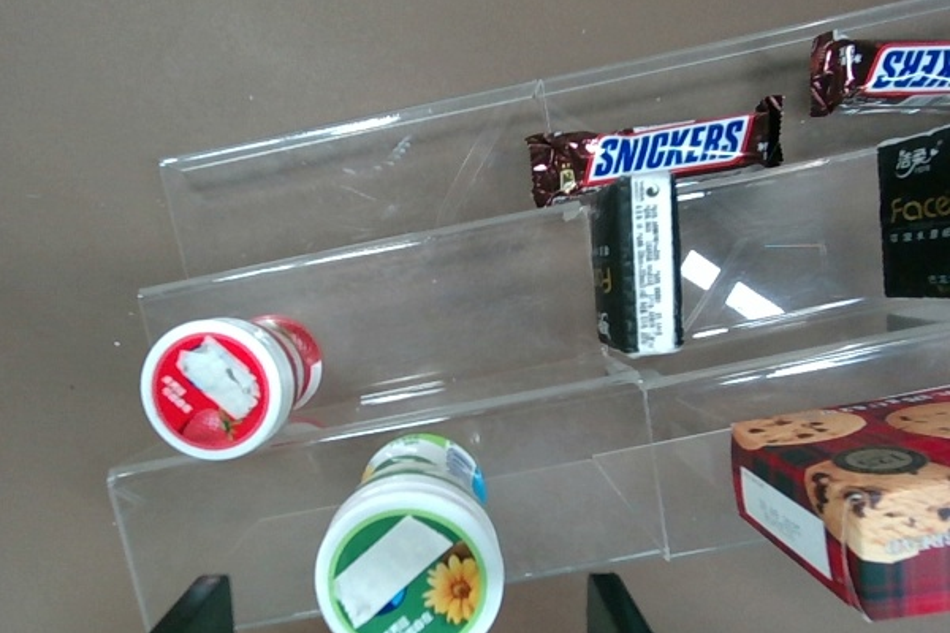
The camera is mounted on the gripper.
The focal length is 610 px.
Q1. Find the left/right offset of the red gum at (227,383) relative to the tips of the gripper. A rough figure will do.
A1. Close to 7 cm left.

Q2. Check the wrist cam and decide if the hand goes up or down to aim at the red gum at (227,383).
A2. Shift up, then it points at the red gum at (227,383).

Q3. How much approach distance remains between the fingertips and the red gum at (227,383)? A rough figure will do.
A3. Looks like 8 cm.

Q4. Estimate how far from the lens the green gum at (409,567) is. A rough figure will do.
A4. Maybe 17 cm.

